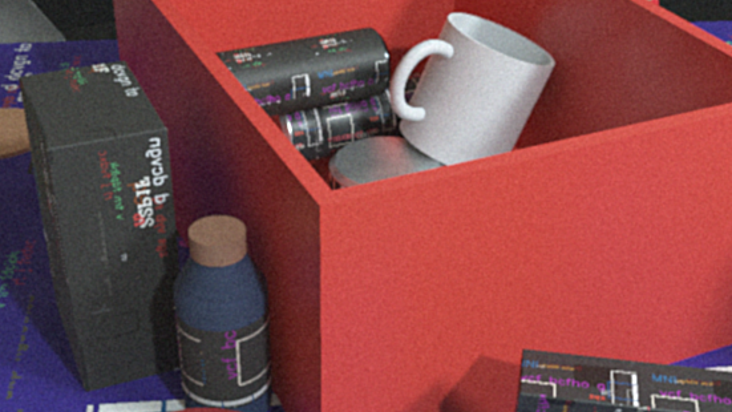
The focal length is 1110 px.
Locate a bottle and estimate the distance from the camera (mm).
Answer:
(223, 320), 587 mm

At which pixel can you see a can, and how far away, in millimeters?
[312, 69], 818 millimeters

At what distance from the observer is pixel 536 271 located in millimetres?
593

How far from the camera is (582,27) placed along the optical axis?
0.795 metres

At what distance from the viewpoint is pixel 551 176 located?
1.848ft

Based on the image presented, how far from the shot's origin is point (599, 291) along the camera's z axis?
623 mm

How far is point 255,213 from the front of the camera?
610 millimetres

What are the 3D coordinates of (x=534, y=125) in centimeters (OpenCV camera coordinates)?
(13.3, -6.3, 88.1)

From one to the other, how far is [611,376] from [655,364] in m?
0.026

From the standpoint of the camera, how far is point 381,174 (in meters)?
0.802

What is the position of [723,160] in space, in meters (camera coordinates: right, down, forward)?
(0.196, -0.025, 0.613)

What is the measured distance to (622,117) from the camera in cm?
77.4

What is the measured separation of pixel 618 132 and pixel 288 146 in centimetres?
17.0

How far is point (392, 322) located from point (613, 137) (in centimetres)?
14.7

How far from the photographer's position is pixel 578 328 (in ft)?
2.069
